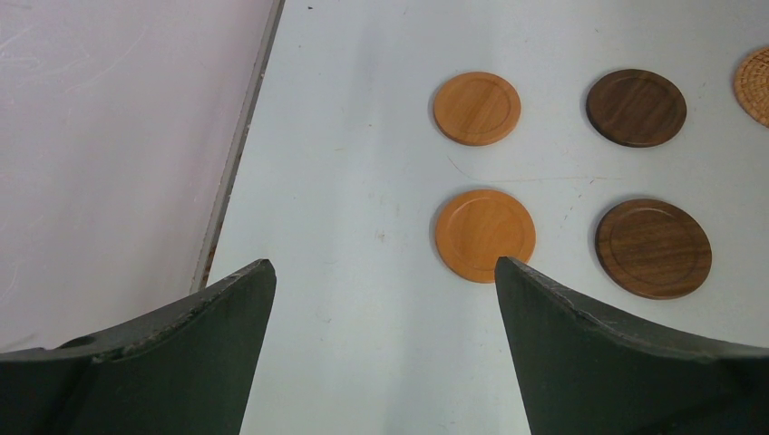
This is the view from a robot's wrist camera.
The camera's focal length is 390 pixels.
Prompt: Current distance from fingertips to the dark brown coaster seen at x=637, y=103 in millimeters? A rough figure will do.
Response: around 365 mm

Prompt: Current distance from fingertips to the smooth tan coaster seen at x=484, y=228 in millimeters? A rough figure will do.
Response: around 231 mm

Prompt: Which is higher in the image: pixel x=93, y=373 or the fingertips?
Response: the fingertips

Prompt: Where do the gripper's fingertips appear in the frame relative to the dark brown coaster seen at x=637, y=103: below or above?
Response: below

